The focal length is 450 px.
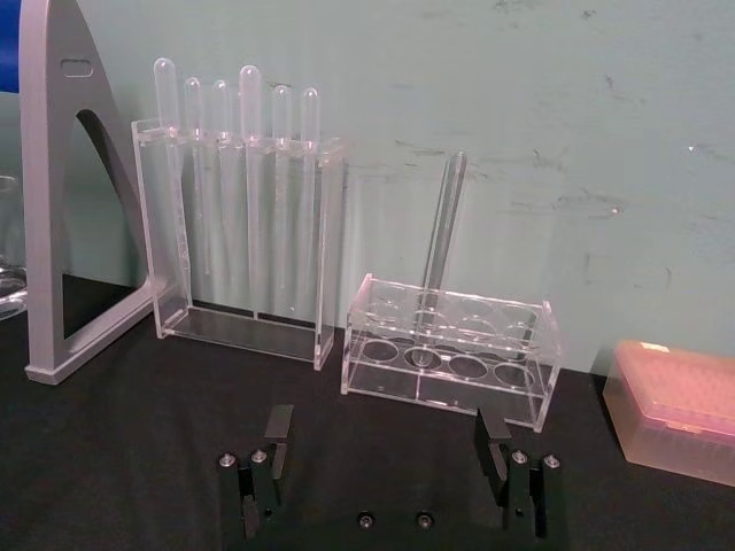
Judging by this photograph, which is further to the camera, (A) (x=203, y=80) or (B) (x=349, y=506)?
(A) (x=203, y=80)

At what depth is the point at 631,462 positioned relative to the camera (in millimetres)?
317

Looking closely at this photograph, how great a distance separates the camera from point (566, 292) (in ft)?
1.268

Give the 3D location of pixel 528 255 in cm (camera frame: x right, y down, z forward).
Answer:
(13.9, -1.7, 38.1)

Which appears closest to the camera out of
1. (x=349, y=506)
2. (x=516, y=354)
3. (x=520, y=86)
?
(x=349, y=506)

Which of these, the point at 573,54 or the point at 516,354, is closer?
the point at 573,54

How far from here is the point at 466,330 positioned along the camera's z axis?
1.338 feet

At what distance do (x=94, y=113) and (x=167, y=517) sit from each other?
0.290 m

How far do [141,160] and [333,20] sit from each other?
0.596ft

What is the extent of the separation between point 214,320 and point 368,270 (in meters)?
0.155

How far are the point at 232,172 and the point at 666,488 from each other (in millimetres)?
413

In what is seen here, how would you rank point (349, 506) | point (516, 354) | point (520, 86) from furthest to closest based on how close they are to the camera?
1. point (516, 354)
2. point (520, 86)
3. point (349, 506)

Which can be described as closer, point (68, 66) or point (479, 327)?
point (68, 66)

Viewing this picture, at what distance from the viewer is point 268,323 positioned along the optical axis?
0.431m

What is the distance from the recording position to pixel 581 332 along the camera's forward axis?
0.399 metres

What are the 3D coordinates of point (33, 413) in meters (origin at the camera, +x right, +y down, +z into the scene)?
(-0.232, 0.097, 0.315)

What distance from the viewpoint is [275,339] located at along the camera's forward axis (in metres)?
0.413

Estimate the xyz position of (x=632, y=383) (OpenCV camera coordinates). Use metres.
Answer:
(0.196, 0.079, 0.328)

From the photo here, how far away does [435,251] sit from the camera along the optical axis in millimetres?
398

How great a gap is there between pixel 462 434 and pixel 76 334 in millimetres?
325

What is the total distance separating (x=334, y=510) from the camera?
26.7 centimetres

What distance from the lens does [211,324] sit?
1.400 ft

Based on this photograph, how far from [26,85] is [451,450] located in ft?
1.250
